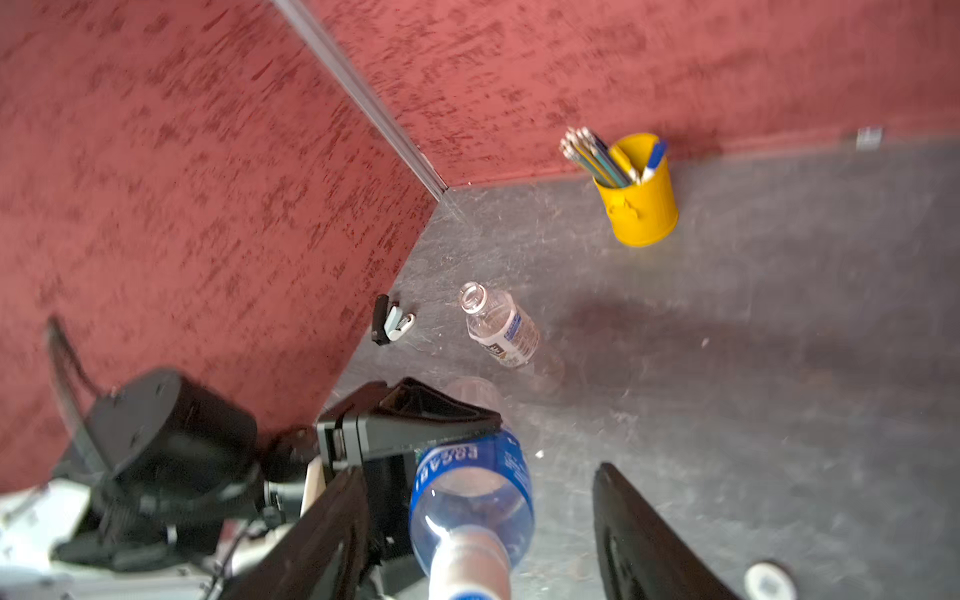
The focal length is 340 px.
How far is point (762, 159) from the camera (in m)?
0.47
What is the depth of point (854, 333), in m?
0.33
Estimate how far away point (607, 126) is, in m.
0.59
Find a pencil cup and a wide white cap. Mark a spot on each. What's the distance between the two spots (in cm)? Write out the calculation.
Pencil cup: pixel (641, 207), depth: about 45.3 cm
Wide white cap: pixel (471, 561), depth: about 12.2 cm
Gap in the image plane: about 30.1 cm
Depth gap = 45.3 - 12.2 = 33.1 cm
Total distance = sqrt(gap in the image plane^2 + depth gap^2) = sqrt(30.1^2 + 33.1^2) = 44.7 cm
